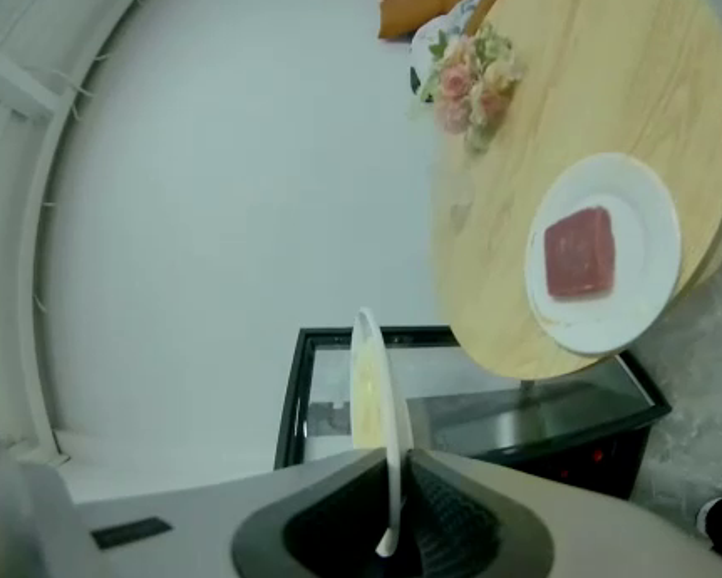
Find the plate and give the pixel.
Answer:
(371, 386)

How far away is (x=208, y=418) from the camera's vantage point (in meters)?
0.981

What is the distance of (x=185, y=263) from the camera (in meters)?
1.026

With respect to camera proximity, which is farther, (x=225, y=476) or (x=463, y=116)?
(x=225, y=476)

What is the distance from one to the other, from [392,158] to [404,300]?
632 mm

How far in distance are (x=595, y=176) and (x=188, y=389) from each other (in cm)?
137.5

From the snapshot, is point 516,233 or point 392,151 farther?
point 392,151

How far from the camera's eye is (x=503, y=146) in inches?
11.66

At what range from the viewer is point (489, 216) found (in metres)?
0.336

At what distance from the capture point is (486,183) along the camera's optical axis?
13.51 inches

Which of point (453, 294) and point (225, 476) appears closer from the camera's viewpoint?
point (453, 294)

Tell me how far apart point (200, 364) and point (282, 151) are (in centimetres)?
96.7

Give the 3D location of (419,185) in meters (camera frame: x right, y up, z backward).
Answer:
(0.246, 0.464, -1.081)

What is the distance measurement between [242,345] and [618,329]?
1134 millimetres

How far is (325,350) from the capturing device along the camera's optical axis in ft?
2.080

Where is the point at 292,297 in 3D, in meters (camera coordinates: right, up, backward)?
(-0.278, -0.030, -1.031)

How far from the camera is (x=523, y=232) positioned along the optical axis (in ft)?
0.837

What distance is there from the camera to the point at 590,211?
14.3 centimetres
